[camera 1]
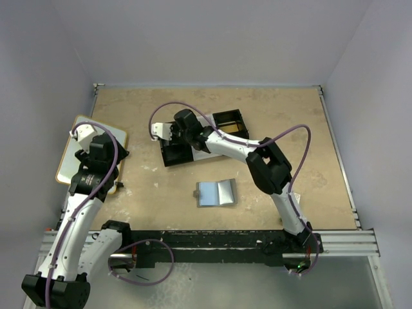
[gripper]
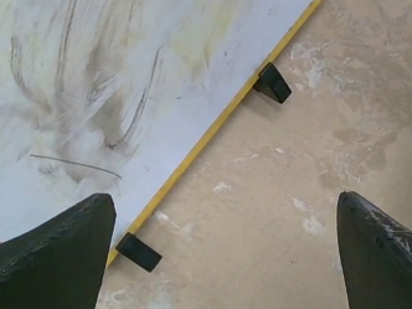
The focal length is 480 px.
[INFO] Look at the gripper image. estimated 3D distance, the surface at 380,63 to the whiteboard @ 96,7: 230 mm
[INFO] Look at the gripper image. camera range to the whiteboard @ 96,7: 270 mm
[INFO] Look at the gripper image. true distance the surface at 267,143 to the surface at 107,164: 124 mm
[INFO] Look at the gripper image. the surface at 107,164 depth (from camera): 297 mm
